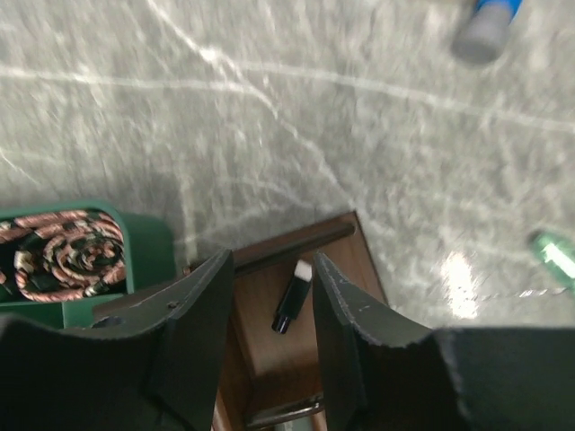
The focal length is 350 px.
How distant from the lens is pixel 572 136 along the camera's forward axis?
266 mm

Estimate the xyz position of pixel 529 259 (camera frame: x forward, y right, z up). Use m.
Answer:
(0.268, 0.187, -0.032)

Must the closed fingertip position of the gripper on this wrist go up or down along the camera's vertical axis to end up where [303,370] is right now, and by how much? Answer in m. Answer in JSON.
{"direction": "down", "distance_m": 0.069}

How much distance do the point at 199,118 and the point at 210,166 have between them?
0.142ft

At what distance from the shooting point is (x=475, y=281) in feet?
0.89

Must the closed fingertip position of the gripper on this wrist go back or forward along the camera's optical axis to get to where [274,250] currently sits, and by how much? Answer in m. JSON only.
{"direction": "forward", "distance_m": 0.028}

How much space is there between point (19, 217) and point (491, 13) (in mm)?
359

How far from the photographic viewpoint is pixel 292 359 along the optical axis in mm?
201

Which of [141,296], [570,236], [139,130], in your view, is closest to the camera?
[141,296]

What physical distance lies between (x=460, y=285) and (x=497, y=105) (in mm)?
144

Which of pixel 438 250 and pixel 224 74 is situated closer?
pixel 438 250

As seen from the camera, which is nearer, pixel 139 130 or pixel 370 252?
pixel 370 252

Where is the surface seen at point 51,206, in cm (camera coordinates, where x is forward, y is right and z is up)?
(22.6, -15.2, 0.8)

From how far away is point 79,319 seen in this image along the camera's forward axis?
1.008 feet

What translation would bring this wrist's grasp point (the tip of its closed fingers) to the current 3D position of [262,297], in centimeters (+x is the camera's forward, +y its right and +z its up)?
(5.4, -0.8, -2.9)

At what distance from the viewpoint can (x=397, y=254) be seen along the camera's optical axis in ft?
0.92

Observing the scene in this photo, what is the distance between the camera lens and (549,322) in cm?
26.5

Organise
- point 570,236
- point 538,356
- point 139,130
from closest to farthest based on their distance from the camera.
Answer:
point 538,356, point 570,236, point 139,130

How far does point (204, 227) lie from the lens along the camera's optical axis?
29.9 centimetres

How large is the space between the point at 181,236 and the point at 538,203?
287 millimetres

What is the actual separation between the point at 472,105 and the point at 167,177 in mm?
256

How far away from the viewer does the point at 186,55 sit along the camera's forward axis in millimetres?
304

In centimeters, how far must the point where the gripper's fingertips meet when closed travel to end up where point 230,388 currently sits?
7.5

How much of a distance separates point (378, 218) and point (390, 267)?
4.0 cm

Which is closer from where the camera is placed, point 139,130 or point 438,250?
point 438,250

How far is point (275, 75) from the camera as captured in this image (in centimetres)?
29.4

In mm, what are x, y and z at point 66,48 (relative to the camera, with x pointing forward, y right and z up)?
(318, -201, 154)
